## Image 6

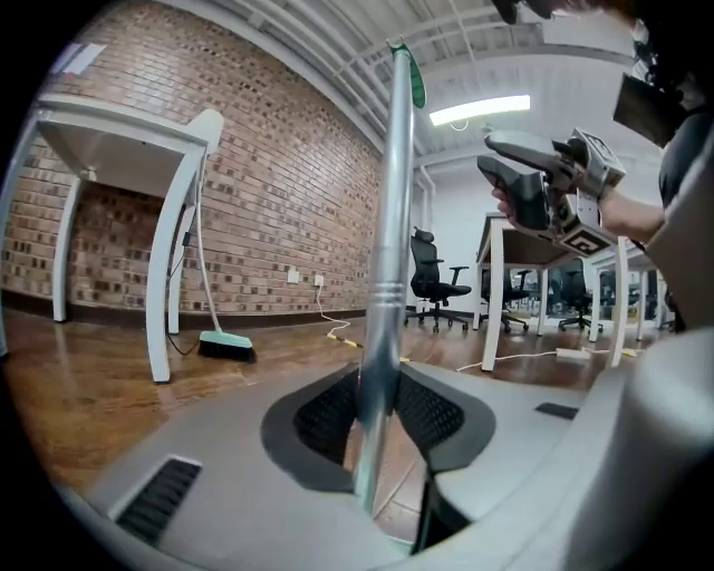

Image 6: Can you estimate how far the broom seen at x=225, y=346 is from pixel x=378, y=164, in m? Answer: 2.56m
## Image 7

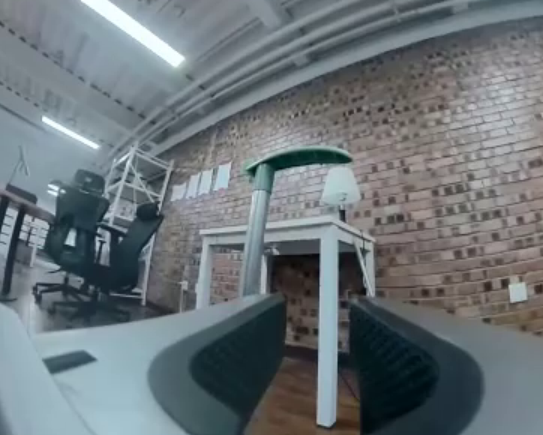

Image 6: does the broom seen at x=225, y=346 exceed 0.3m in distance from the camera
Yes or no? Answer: yes
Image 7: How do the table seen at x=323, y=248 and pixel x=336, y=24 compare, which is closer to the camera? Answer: the table seen at x=323, y=248
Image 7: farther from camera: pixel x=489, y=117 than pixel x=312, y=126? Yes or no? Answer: no
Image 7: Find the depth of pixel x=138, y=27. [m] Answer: 1.50m
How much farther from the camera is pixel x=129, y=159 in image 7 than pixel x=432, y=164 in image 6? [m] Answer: 0.40m
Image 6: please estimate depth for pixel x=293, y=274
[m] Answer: 1.23m
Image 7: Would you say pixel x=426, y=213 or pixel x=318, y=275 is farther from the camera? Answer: pixel x=318, y=275
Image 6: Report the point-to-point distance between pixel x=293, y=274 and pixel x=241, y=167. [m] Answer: 0.85m
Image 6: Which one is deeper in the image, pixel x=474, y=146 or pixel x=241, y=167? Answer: pixel x=474, y=146
